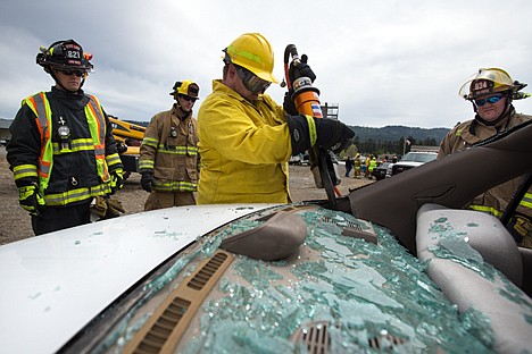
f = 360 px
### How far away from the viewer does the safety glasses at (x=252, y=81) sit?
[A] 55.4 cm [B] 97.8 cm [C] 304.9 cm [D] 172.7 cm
[D]

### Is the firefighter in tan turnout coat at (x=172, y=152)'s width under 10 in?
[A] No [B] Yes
[A]

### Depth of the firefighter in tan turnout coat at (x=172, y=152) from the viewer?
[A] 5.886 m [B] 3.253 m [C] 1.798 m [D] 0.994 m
[B]

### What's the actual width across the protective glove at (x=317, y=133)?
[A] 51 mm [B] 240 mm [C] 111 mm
[C]

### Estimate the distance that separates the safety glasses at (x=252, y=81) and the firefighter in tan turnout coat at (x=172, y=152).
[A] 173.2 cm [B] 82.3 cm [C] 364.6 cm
[A]

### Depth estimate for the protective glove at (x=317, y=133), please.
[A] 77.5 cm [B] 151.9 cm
[B]

